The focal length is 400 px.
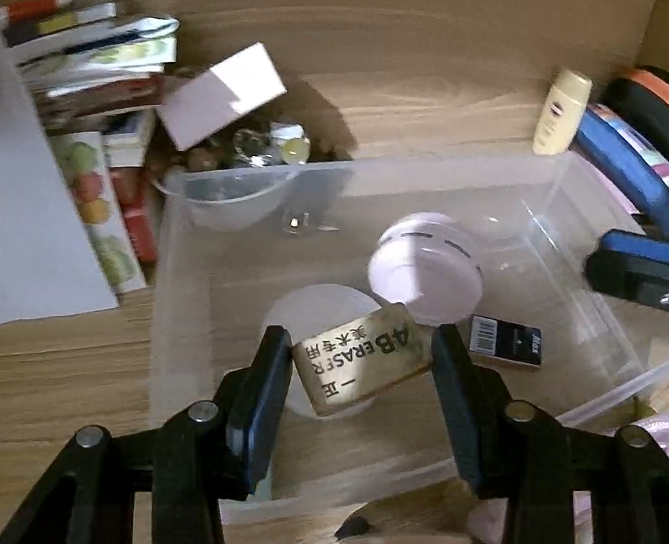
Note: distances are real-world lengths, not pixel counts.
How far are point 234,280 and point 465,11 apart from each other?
27.4 cm

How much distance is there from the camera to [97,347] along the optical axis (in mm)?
203

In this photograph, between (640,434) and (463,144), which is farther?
(463,144)

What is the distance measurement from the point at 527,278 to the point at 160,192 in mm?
252

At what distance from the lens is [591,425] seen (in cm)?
18.4

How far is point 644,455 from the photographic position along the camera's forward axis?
56mm

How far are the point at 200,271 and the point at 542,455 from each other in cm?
21.5

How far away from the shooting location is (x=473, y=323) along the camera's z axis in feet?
0.715

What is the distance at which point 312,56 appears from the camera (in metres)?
0.265

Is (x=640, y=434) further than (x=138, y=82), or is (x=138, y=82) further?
(x=138, y=82)

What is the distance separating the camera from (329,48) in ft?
0.865

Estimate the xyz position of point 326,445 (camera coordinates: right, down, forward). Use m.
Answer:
(-0.005, 0.084, 0.181)

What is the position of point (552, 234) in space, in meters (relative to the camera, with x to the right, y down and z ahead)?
(0.160, -0.025, 0.261)

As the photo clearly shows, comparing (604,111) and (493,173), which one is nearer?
(493,173)

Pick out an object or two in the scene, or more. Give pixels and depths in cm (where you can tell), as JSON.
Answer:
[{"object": "clear plastic storage bin", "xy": [363, 178]}, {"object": "white cardboard box", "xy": [221, 94], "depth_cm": 20.0}, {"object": "barcode", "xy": [484, 334], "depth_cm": 21.3}, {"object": "cream squeeze tube", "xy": [561, 111], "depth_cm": 31.6}, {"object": "wooden bench", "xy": [428, 30], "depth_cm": 27.0}]

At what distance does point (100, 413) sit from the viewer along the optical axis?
0.585 ft

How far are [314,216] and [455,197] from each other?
0.292 ft

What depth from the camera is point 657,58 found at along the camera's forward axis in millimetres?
295
